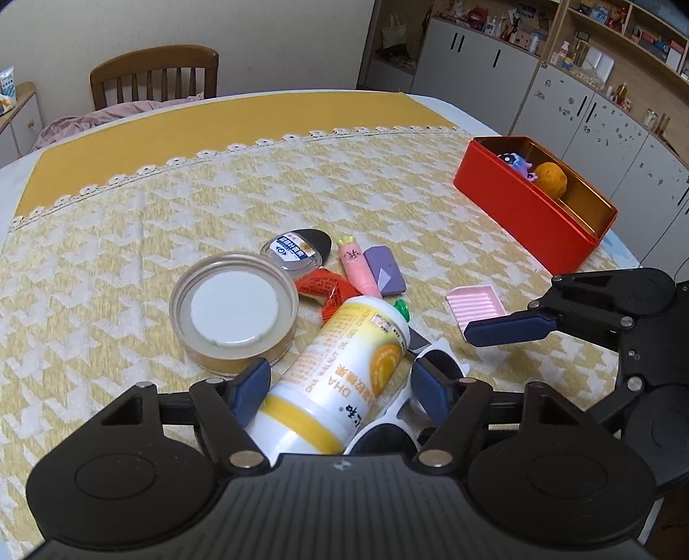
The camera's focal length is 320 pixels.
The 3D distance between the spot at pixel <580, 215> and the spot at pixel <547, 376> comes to 314 mm.
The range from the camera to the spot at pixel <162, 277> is 204 mm.
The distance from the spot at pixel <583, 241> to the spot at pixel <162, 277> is 363 mm.
